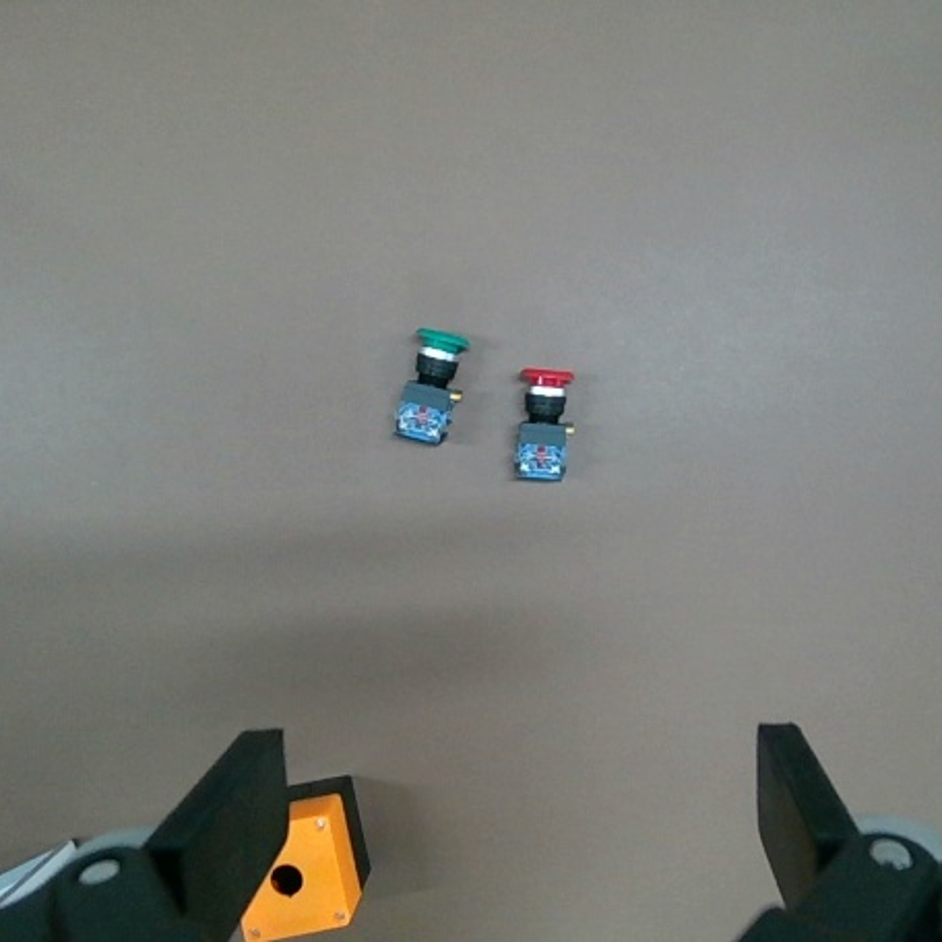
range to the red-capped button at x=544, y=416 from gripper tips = 41.3 centimetres
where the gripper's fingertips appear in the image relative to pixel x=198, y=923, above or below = above
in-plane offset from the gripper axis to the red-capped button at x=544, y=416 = 0.7 centimetres to the left / 3.6 centimetres up
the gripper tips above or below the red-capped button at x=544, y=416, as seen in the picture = below
